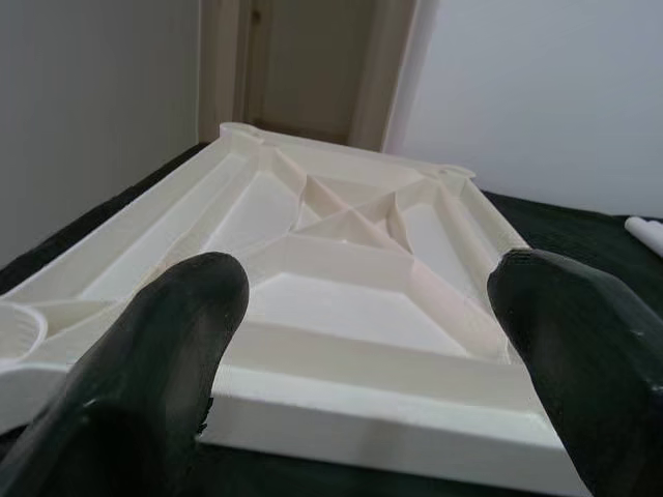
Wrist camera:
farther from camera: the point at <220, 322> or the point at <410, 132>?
point at <410, 132>
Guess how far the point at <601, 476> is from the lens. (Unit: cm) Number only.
7
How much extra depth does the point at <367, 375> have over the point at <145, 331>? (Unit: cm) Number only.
14
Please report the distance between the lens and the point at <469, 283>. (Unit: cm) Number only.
36
